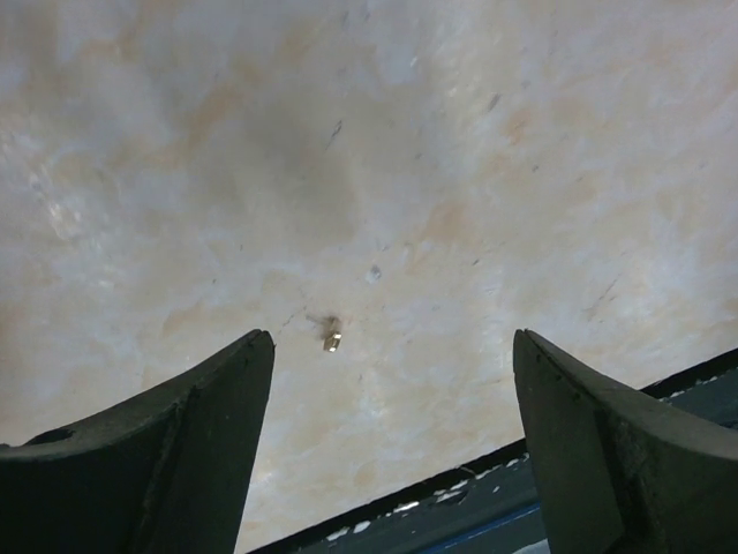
depth diff the spot at pixel <430, 167> - the spot at pixel <303, 50>:
1.3 inches
distance the spot at pixel <451, 136> to the spot at pixel <671, 391>:
10.3 inches
the spot at pixel <671, 391> camera range:
13.0 inches
distant one of the spot at pixel <92, 463>, the spot at pixel <451, 136>:
The spot at pixel <451, 136>
the spot at pixel <69, 155> depth from viewpoint:
6.4 inches
